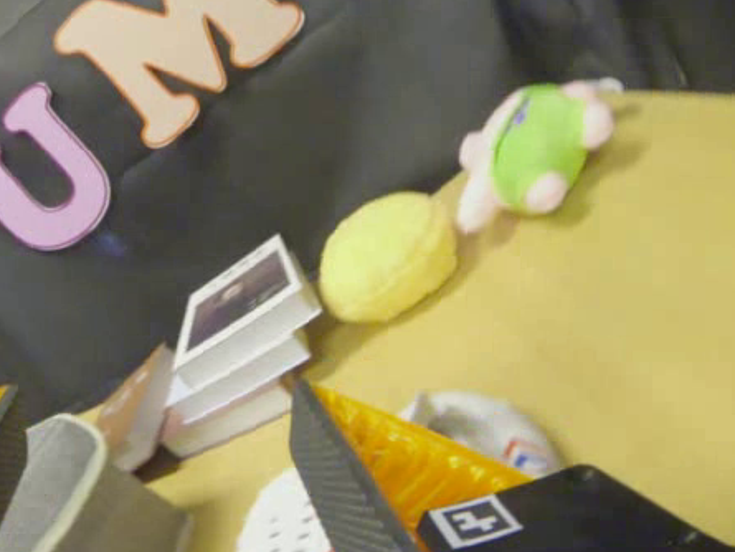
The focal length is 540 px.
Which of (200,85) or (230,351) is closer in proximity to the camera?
(230,351)

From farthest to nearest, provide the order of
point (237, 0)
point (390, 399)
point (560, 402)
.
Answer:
point (237, 0), point (390, 399), point (560, 402)

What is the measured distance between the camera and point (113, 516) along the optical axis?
0.361 m

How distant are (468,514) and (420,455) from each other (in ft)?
0.118

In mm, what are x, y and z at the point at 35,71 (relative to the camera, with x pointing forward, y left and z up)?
(809, 609, 440)

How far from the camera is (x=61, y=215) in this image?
3.110ft

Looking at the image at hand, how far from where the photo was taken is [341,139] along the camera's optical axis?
0.937 m

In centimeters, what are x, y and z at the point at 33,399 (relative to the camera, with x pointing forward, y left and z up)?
(104.3, 71.9, -35.7)

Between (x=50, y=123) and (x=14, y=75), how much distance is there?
0.457 feet

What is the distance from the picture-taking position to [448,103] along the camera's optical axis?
886 millimetres

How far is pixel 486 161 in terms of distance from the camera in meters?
0.581

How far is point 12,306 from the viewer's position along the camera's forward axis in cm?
98.9

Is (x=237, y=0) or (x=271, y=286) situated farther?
(x=237, y=0)

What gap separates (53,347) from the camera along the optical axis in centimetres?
103.2

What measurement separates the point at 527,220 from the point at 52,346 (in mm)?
987

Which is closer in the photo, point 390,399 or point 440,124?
point 390,399

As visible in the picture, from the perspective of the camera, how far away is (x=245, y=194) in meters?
0.968

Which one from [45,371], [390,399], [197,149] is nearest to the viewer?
[390,399]

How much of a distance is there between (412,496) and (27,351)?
1.205 metres

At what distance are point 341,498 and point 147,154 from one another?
37.32 inches

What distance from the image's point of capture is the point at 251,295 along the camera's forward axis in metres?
0.616

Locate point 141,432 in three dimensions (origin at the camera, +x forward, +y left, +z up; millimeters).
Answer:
(557, 237, -212)

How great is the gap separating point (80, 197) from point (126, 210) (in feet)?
0.333
